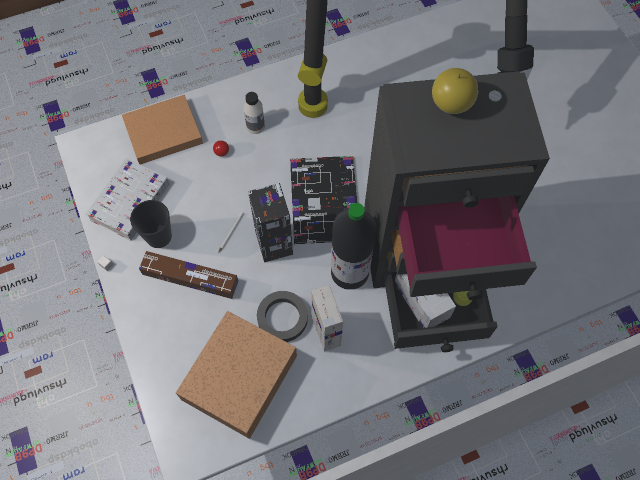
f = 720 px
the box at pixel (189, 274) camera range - 5.3ft
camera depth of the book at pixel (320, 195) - 5.7ft
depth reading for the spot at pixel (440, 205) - 4.5ft
